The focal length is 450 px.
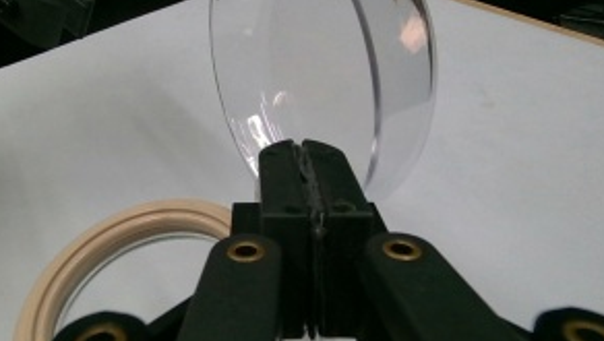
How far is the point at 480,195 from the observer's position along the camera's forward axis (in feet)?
0.889

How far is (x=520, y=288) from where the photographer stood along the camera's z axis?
228 mm

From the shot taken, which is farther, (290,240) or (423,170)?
(423,170)

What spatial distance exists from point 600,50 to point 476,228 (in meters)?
0.220

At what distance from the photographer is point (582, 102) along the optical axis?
32.5 cm

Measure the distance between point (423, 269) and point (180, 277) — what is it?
0.202m

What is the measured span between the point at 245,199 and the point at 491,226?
141mm

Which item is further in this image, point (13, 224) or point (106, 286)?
point (13, 224)

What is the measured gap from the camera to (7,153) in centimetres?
33.3

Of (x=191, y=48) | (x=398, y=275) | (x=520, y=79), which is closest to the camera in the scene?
(x=398, y=275)

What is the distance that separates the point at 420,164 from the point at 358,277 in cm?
22.6

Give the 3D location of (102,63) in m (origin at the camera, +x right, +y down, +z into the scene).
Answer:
(-0.198, -0.107, 0.425)

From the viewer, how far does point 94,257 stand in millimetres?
147

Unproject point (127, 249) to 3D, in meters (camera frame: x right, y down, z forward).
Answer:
(-0.062, 0.028, 0.155)

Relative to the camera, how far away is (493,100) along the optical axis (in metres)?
0.334

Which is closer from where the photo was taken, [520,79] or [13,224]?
[13,224]

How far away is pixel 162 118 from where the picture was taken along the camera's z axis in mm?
352

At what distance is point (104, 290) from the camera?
0.793 feet

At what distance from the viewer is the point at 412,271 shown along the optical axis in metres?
0.065

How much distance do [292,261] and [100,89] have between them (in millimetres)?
370

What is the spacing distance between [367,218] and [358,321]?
0.017 m

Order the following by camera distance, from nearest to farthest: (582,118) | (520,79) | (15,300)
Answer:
(15,300)
(582,118)
(520,79)

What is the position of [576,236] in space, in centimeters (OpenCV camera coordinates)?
(14.1, 3.4, 24.7)
